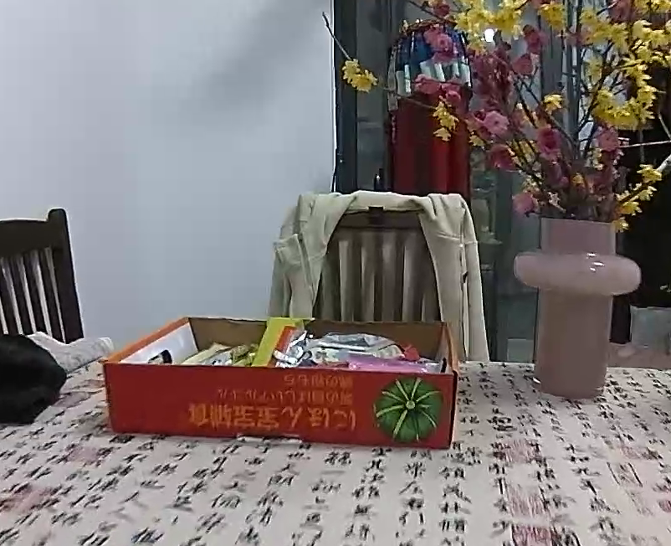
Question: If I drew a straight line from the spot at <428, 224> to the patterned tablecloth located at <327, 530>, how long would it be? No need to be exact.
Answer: Roughly 1.2 metres.

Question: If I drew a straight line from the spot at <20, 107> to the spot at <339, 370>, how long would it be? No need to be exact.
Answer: Roughly 1.1 metres.

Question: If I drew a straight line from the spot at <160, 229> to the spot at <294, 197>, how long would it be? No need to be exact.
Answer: Roughly 0.5 metres.

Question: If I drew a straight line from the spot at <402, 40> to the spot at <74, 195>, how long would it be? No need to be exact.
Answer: Roughly 0.9 metres.

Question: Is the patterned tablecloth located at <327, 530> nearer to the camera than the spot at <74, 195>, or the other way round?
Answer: The patterned tablecloth located at <327, 530>.

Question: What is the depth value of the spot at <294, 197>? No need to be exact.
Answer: Roughly 2.1 metres.

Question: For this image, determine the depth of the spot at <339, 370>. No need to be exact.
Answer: Roughly 0.5 metres.

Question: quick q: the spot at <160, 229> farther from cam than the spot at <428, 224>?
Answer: Yes.

